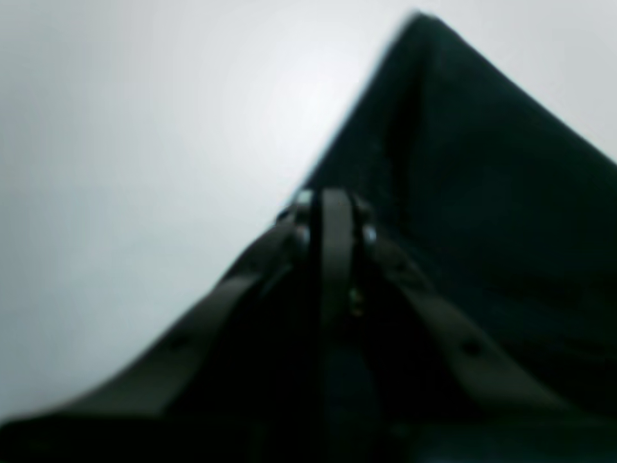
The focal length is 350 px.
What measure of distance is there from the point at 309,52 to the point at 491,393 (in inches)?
6.06

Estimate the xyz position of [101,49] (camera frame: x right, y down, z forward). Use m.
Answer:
(-0.084, -0.074, 0.145)

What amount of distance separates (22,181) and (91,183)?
24 millimetres

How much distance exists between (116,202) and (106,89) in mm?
46

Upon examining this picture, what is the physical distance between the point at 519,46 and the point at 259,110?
0.451 feet

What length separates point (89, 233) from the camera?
0.457ft

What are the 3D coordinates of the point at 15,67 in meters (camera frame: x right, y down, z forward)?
(-0.114, -0.064, 0.140)

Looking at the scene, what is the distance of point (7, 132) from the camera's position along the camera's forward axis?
137 millimetres

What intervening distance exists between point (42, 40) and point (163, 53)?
0.045m

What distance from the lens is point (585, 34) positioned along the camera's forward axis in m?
0.178

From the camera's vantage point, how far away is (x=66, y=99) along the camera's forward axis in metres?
0.142

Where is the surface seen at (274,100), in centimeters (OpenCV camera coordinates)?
(-1.5, -5.8, 15.6)

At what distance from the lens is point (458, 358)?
60mm

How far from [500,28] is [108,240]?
0.679ft

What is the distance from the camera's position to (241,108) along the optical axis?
0.153 metres

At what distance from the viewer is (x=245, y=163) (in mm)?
152

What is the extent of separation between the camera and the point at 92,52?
14.5 cm

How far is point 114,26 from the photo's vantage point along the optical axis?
147 mm
